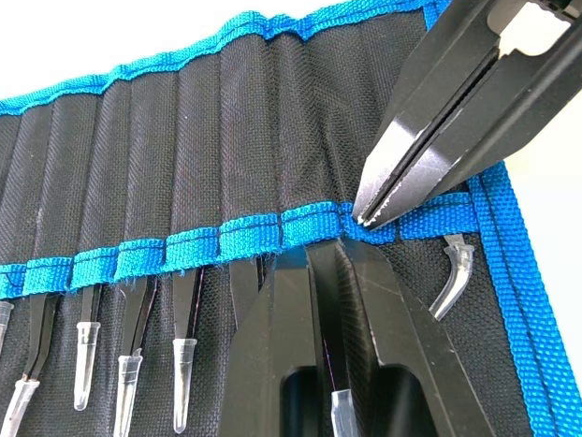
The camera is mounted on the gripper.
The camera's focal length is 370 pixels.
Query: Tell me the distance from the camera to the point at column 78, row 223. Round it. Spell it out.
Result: thirteen centimetres
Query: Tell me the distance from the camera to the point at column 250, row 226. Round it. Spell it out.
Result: eleven centimetres
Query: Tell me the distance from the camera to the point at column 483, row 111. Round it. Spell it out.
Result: eight centimetres
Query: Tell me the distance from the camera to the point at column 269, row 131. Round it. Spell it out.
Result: twelve centimetres
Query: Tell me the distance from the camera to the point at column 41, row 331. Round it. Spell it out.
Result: twelve centimetres
